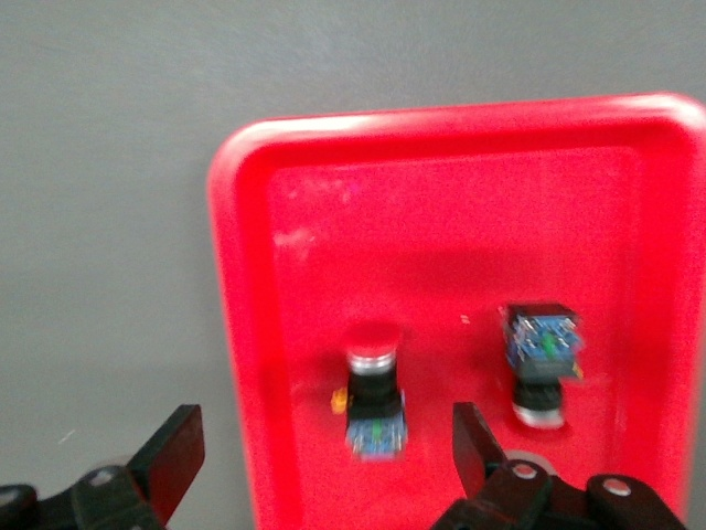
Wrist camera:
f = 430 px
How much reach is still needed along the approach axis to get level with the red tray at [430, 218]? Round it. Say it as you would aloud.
nine centimetres

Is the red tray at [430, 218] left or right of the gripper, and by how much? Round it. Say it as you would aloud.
right: five centimetres

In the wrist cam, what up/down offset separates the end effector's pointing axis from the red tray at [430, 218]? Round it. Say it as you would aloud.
up: eight centimetres

